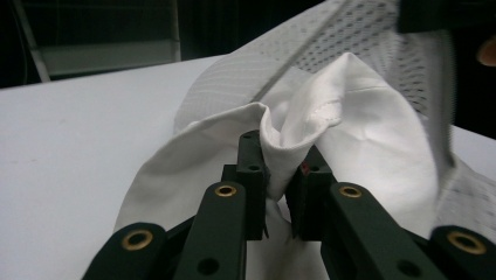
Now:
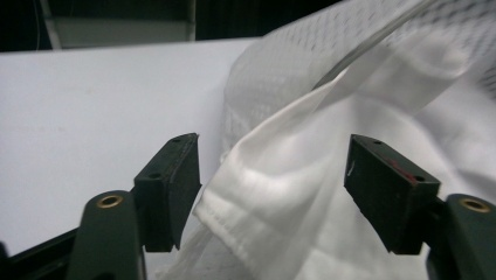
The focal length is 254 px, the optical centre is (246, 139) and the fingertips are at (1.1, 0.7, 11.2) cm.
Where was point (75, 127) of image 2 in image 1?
[48, 157]
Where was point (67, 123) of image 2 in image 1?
[40, 153]
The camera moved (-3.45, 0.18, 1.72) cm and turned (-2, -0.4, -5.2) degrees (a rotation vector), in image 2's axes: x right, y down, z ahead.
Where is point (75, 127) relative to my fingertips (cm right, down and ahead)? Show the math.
In image 1: (48, 157)
Lens distortion: small
With the camera's turn undone = (48, 157) rotated by (2, 0.4, 5.2) degrees = (51, 130)
Shift in x = 51 - 75 = -24 px
Pixels from centre = 51 - 246 = -195 px
Depth = (focal length × move right - pixels from centre × move ahead) / shift = (254 × (-3.45) - (-195) × 1.72) / (-24) = (-876.3 - (-335.4)) / (-24) = -540.9 / (-24) = 22.5 cm
Right of the camera ≈ -15.3 cm
Down from the camera ≈ -1.1 cm
Offset = (right, down, depth) - fingertips = (-15.3, -1.1, 22.5) - (1.1, 0.7, 11.2) = (-16.4, -1.8, 11.3) cm
Between the fingers? no
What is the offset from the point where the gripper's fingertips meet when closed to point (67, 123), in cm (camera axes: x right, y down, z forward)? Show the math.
In image 1: (40, 153)
Lens distortion: small
With the camera's turn undone = (40, 153) rotated by (2, 0.4, 5.2) degrees = (43, 126)
Shift in x = 43 - 67 = -24 px
Pixels from centre = 43 - 246 = -203 px
Depth = (focal length × move right - pixels from centre × move ahead) / shift = (254 × (-3.45) - (-203) × 1.72) / (-24) = (-876.3 - (-349.16)) / (-24) = -527.14 / (-24) = 22.0 cm
Right of the camera ≈ -15.7 cm
Down from the camera ≈ -1.4 cm
Offset = (right, down, depth) - fingertips = (-15.7, -1.4, 22.0) - (1.1, 0.7, 11.2) = (-16.8, -2.1, 10.8) cm
Between the fingers? no
